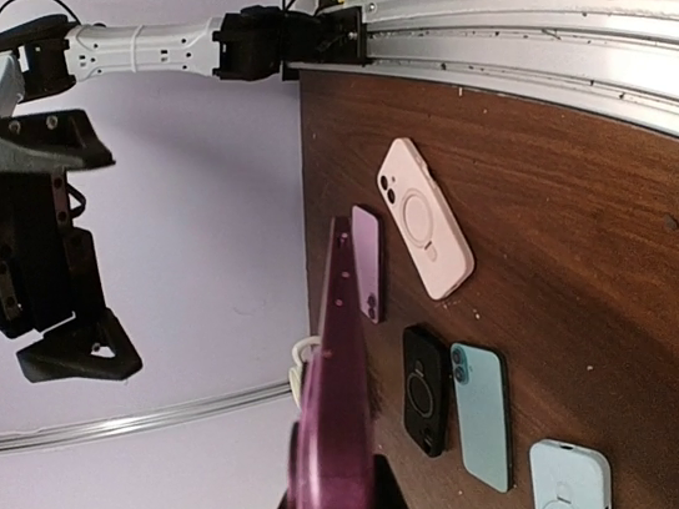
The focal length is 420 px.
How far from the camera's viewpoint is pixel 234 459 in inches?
32.47

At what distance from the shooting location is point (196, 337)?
0.871 metres

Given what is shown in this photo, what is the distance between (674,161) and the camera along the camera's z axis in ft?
0.540

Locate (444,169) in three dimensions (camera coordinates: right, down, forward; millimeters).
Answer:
(92, -75, 356)

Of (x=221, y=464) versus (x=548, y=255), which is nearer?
(x=548, y=255)

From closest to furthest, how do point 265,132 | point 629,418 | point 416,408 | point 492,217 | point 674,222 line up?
point 674,222, point 629,418, point 492,217, point 416,408, point 265,132

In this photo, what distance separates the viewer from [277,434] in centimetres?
88.9

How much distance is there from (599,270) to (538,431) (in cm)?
14.9

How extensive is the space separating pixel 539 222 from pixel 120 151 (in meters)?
0.661

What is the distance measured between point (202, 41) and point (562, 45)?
0.373 m

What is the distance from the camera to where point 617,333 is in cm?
21.6

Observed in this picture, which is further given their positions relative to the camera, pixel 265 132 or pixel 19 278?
pixel 265 132

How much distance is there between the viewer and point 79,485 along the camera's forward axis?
714 mm

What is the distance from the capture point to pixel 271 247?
849mm

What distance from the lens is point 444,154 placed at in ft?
1.155

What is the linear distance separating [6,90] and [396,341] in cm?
53.6

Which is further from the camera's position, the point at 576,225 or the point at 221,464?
the point at 221,464

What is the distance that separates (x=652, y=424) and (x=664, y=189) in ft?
0.461

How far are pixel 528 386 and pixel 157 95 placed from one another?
2.233ft

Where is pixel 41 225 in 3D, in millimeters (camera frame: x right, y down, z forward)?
(-162, -16, 189)

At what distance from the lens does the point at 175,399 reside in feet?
3.014

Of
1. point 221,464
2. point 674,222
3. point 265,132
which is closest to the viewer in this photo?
point 674,222

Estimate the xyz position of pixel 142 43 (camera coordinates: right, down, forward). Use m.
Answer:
(-0.224, -0.242, 0.403)
